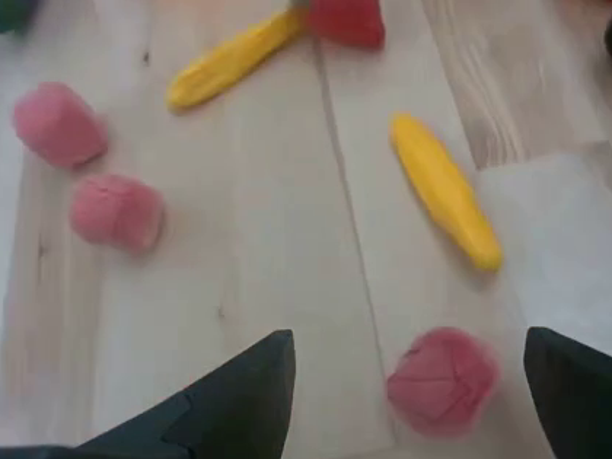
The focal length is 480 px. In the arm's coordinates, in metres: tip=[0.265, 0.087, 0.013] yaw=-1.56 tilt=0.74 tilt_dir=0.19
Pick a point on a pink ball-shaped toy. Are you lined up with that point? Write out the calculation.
Pink ball-shaped toy: at (443, 379)
Spot straight below the gripper: (415, 353)
Offset right in the picture: about 0.007 m
Offset up in the picture: about -0.006 m
Picture right, in the arm's axes = (cos(yaw), sin(yaw)) = (cos(-1.56), sin(-1.56)) = (0.011, -1.000)
Picture up, in the arm's axes = (-sin(yaw), cos(yaw)) = (1.000, 0.011)
Move = offset right * picture right + offset up * picture up = 0.007 * (0.011, -1.000) + (-0.006) * (1.000, 0.011) = (-0.006, -0.007) m
Goal = tip + move = (0.265, 0.087) + (-0.006, -0.007) = (0.259, 0.080) m
Length of the move = sqrt((-0.006)^2 + (-0.007)^2) = 0.009 m
Lined up (within 0.02 m)? 0.009 < 0.02, so yes
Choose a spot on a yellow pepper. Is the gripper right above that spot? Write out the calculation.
Yellow pepper: at (437, 179)
Spot straight below the gripper: (415, 353)
Offset right in the picture: about 0.009 m
Offset up in the picture: about 0.058 m
Picture right, in the arm's axes = (cos(yaw), sin(yaw)) = (cos(-1.56), sin(-1.56)) = (0.011, -1.000)
Picture up, in the arm's axes = (-sin(yaw), cos(yaw)) = (1.000, 0.011)
Move = offset right * picture right + offset up * picture up = 0.009 * (0.011, -1.000) + 0.058 * (1.000, 0.011) = (0.058, -0.008) m
Goal = tip + move = (0.265, 0.087) + (0.058, -0.008) = (0.323, 0.079) m
Length of the move = sqrt(0.058^2 + (-0.008)^2) = 0.059 m
Lined up (within 0.02 m)? 0.059 >= 0.02, so no
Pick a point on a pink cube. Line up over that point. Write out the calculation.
Pink cube: at (59, 126)
Spot straight below the gripper: (415, 353)
Offset right in the picture: about -0.129 m
Offset up in the picture: about 0.089 m
Picture right, in the arm's axes = (cos(yaw), sin(yaw)) = (cos(-1.56), sin(-1.56)) = (0.011, -1.000)
Picture up, in the arm's axes = (-sin(yaw), cos(yaw)) = (1.000, 0.011)
Move = offset right * picture right + offset up * picture up = -0.129 * (0.011, -1.000) + 0.089 * (1.000, 0.011) = (0.088, 0.130) m
Goal = tip + move = (0.265, 0.087) + (0.088, 0.130) = (0.353, 0.217) m
Length of the move = sqrt(0.088^2 + 0.130^2) = 0.157 m
Lined up before moving (within 0.02 m)? 0.157 >= 0.02, so no
